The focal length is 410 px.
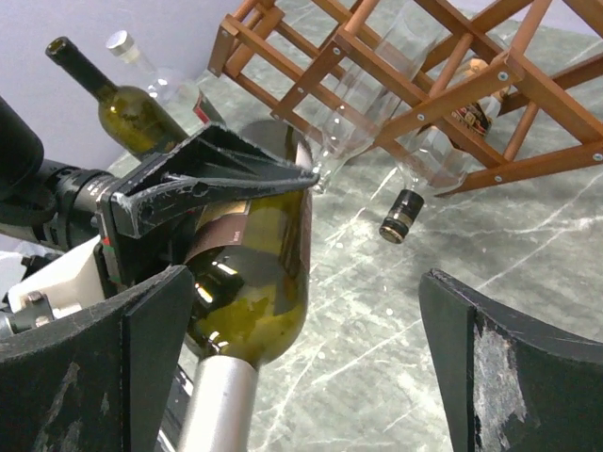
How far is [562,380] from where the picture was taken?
58mm

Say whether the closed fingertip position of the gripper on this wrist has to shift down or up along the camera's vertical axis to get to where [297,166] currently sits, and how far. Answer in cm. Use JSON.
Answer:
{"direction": "up", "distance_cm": 5.7}

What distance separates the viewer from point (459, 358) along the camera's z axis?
4.09 inches

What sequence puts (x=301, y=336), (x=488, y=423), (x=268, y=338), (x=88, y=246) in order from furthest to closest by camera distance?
(x=301, y=336) → (x=88, y=246) → (x=268, y=338) → (x=488, y=423)

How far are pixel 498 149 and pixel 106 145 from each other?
0.708m

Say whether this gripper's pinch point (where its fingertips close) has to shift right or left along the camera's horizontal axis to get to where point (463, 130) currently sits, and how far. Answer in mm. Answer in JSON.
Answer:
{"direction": "right", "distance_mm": 158}

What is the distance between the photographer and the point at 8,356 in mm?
68

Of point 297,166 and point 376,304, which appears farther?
point 376,304

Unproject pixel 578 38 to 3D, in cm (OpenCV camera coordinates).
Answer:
(39.1, -26.6, 55.1)

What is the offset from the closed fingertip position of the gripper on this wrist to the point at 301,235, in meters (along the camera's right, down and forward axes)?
(-0.001, -0.012, 0.099)

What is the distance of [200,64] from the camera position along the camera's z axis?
87.0 cm

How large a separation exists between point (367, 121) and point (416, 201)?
10.1cm

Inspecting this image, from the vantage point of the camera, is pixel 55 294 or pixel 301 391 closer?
pixel 55 294

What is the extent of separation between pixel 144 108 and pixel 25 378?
0.513 metres

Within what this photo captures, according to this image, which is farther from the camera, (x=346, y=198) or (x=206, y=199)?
(x=346, y=198)

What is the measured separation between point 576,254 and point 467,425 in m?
0.416

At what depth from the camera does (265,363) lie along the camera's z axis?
8.07 inches

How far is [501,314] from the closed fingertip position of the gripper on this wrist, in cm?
7.3

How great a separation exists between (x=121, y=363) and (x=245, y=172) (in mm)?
172

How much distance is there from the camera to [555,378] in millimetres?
60

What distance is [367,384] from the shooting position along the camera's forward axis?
446mm

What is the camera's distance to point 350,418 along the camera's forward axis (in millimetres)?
436

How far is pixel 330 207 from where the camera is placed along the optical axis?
1.889 feet

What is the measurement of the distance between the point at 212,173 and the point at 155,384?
15.5cm

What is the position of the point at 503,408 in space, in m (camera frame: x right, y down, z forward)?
(0.040, 0.036, 0.078)

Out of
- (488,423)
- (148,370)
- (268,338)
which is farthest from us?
(268,338)

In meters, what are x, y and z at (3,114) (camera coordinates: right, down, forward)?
(-0.156, -0.059, 0.220)
